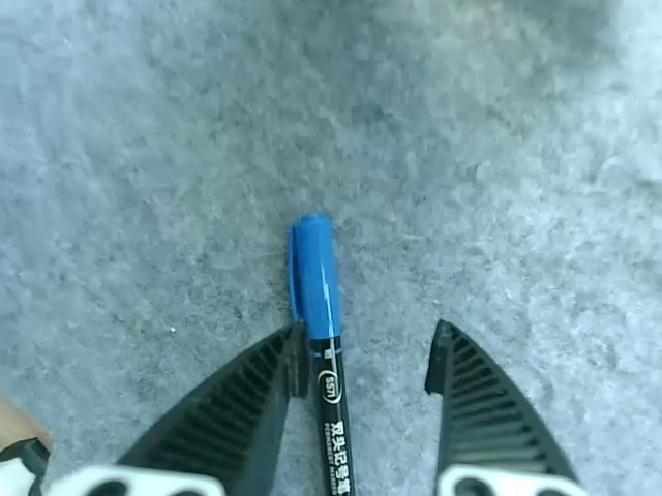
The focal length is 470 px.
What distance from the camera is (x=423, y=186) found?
0.16 meters

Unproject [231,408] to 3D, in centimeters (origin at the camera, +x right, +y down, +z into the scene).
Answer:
(-2.2, 3.2, 9.3)

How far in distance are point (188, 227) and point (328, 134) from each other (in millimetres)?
58

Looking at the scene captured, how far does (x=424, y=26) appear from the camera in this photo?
160mm

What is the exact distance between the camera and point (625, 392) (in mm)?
155

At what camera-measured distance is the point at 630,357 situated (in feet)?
0.51

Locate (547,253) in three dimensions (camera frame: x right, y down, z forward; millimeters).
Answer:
(69, 2, 157)

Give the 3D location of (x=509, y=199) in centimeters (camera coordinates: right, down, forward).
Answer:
(5.6, -1.6, 15.7)

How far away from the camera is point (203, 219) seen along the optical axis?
0.16 m

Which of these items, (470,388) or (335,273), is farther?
(335,273)

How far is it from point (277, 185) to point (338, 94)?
3.8 cm

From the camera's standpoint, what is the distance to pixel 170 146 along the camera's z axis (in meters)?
0.16

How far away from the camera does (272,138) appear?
0.16 metres

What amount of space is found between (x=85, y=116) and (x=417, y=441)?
0.526ft

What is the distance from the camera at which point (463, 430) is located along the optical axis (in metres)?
0.09

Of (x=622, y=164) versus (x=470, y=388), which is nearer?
(x=470, y=388)

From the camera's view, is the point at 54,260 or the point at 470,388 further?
the point at 54,260

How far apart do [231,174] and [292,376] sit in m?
0.08

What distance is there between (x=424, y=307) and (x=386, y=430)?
0.04 metres

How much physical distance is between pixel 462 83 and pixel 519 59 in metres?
0.02

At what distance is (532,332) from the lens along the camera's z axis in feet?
0.51
